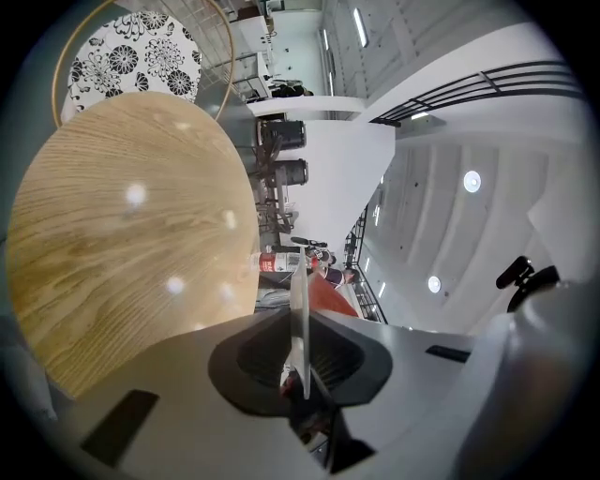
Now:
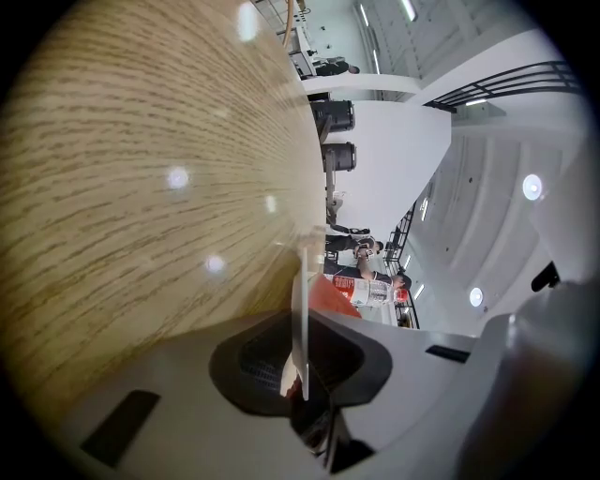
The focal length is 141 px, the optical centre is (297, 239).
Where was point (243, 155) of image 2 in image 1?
[187, 174]
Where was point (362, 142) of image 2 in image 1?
[314, 158]
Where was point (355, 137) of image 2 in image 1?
[307, 154]
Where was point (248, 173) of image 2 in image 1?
[188, 179]
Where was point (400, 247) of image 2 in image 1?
[358, 251]
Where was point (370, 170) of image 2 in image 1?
[322, 184]
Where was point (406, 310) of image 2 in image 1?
[373, 308]
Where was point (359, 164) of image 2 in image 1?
[310, 179]
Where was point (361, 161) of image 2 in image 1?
[313, 176]
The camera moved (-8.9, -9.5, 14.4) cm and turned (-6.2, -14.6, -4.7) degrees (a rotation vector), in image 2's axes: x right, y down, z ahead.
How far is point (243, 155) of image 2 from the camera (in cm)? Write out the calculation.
Match in image 1: (187, 174)
Lens distortion: too large to triangulate
Estimated depth ≈ 5.6 cm
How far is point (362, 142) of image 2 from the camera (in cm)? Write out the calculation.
Match in image 1: (314, 158)
Lens distortion: too large to triangulate
Estimated depth ≈ 246.0 cm
